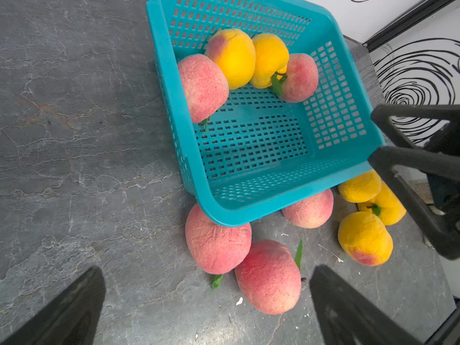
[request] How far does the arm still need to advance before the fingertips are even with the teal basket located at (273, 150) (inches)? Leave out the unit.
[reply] 10.7
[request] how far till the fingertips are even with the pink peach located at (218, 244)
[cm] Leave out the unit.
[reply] 9.3
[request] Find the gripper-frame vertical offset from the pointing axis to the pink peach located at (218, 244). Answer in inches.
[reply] 3.5 down
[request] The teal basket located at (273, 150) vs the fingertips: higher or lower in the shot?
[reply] higher
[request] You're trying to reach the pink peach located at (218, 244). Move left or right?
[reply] right
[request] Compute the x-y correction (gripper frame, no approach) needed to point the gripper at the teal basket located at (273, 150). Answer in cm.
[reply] 11.3 right, 8.0 down
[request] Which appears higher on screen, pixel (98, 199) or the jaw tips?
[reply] pixel (98, 199)
